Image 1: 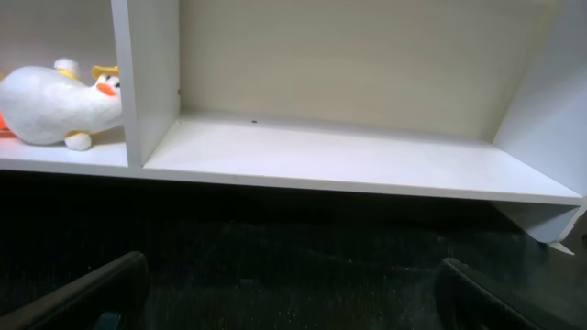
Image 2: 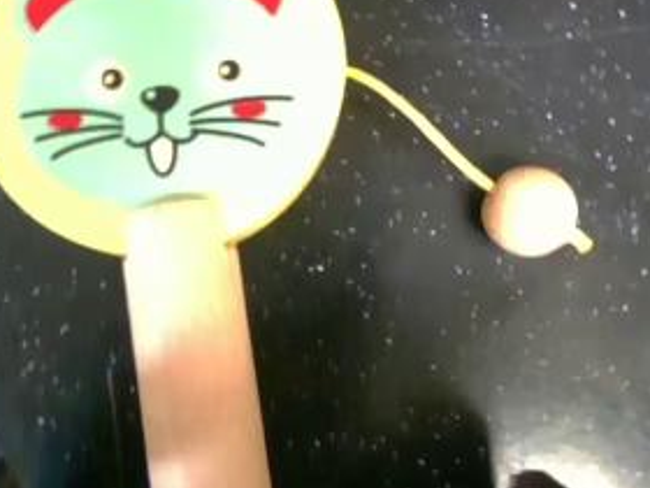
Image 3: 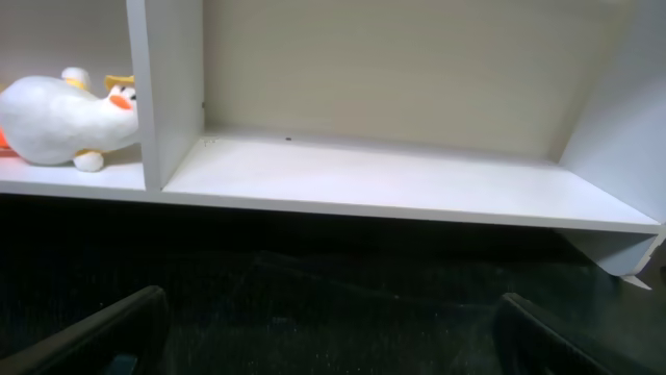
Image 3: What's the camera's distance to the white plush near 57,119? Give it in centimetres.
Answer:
I'd estimate 28.4 cm.
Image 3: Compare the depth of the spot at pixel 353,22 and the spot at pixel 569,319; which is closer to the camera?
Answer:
Closer: the spot at pixel 569,319
